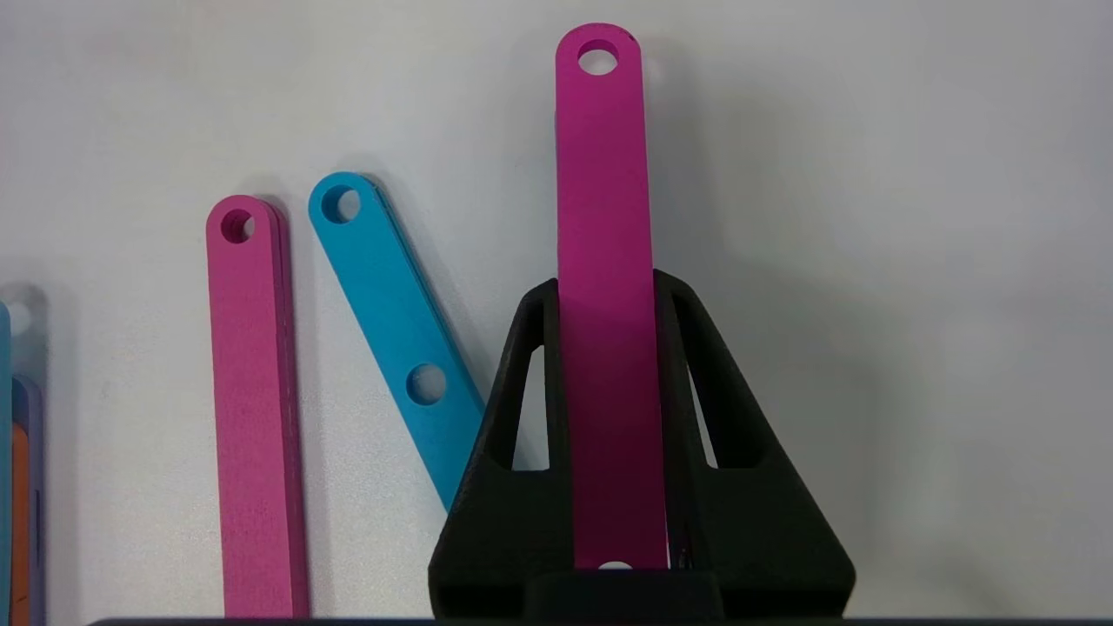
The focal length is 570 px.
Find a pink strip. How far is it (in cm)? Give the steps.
Location: (609, 286)
Endpoints: (559, 299), (655, 294)
Apparent span = √((655 − 559)² + (299 − 294)²) = 96 px
Actual span ≈ 2.0 cm
Depth = focal length × actual span / apparent span = 570 × 2.0 / 96 = 11.9 cm
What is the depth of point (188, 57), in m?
0.16
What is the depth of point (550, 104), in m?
0.15
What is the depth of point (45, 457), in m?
0.15
